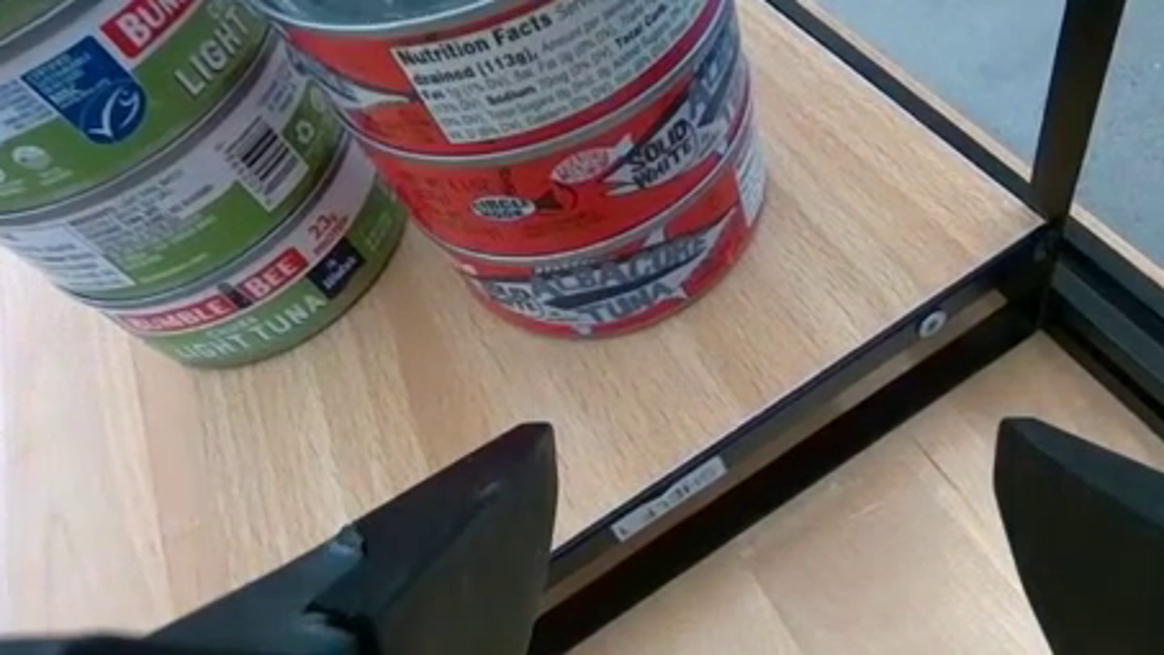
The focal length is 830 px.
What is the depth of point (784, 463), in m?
0.211
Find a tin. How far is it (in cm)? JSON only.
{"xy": [494, 1], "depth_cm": 13.1}
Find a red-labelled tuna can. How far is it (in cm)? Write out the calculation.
Position in the image: (602, 291)
Edges: (496, 310), (765, 194)
Span in pixels = √((765 − 496)² + (310 − 194)²) = 293 px
Real span ≈ 7.2 cm
Distance = focal length × real span ÷ span in pixels = 830 × 7.2 ÷ 293 = 20.4 cm
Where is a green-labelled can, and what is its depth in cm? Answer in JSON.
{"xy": [253, 309], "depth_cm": 21.4}
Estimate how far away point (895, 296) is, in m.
0.198
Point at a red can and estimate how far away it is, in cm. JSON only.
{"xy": [546, 201], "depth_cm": 16.3}
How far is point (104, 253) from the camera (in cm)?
19.1
